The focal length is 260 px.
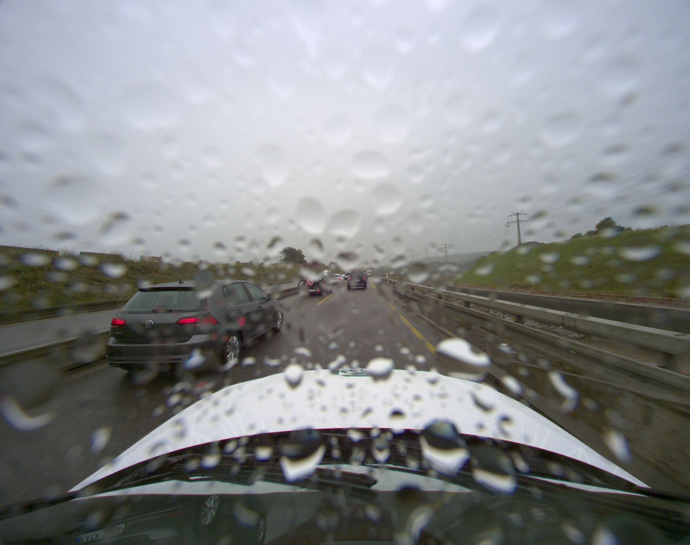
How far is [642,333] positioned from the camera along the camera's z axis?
6.44ft

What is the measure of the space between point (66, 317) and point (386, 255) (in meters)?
17.6

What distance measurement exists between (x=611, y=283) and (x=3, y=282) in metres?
24.0

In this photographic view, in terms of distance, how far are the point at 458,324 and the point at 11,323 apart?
14907 mm

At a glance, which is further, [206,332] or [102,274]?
[102,274]

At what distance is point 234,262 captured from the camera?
50358mm

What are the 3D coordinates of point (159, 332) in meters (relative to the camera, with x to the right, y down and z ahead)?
(-2.31, 0.74, 3.13)

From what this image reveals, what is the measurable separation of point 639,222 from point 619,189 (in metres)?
0.27

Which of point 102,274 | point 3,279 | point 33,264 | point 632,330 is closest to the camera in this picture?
point 632,330

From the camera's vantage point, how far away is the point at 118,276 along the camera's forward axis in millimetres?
21324

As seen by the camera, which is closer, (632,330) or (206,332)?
(632,330)

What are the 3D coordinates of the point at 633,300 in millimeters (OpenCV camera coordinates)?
(2084, 211, 1896)

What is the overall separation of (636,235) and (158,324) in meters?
4.79

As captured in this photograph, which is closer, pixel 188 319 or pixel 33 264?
pixel 188 319

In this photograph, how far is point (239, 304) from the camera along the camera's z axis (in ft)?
15.2

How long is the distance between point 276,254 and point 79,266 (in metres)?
15.5

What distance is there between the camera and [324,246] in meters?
16.7

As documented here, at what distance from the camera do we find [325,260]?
55.0 feet

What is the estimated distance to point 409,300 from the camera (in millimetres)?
12504

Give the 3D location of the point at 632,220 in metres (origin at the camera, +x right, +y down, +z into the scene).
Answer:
(2.11, -0.37, 1.93)

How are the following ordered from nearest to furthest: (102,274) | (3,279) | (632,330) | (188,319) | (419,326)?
1. (632,330)
2. (188,319)
3. (419,326)
4. (3,279)
5. (102,274)

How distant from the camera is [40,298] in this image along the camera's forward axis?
47.1ft

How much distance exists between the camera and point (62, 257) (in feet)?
61.1
